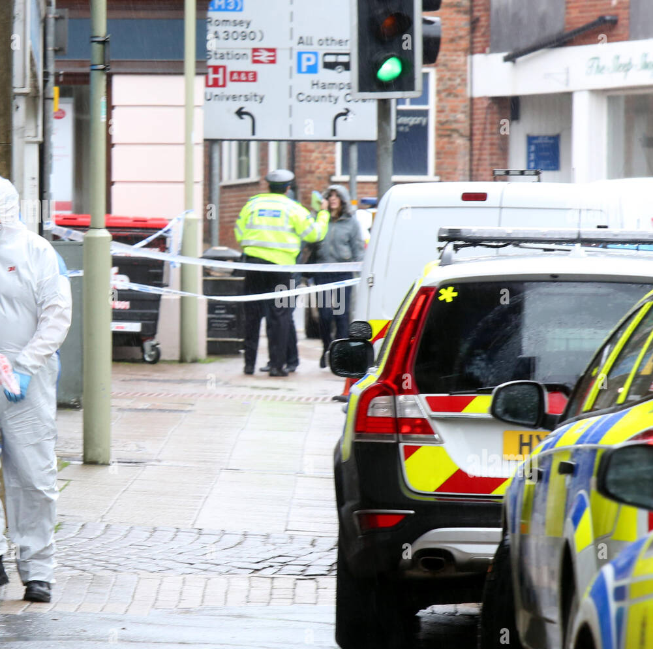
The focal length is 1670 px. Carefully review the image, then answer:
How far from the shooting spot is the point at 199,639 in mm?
6926

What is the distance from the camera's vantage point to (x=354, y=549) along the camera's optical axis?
21.5ft

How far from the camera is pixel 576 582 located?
4287 mm

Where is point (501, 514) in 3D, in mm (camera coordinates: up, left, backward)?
(-724, -668, -6408)

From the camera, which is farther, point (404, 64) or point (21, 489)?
point (404, 64)

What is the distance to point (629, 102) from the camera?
97.1 feet

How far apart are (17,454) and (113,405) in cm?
804

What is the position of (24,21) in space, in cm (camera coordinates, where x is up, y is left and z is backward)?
(194, 193, -1070)

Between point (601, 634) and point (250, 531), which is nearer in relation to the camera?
point (601, 634)

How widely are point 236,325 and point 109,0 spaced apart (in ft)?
14.6

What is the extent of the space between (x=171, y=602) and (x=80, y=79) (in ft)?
50.8

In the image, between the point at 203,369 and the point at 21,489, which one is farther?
the point at 203,369

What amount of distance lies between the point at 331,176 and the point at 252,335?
46.6 feet

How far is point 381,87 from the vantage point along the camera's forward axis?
10788 millimetres

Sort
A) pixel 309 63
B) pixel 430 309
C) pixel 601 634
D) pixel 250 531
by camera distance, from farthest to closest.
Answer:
pixel 309 63 > pixel 250 531 > pixel 430 309 > pixel 601 634

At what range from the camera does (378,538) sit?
255 inches

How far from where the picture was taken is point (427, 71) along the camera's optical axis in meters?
32.1

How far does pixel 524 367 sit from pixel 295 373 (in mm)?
12827

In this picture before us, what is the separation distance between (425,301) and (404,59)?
4.47m

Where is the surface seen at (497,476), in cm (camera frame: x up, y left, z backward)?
(-59, -66, -651)

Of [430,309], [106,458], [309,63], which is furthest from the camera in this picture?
[309,63]

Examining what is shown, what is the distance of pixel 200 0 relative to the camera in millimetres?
20743

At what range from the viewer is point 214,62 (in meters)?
21.8
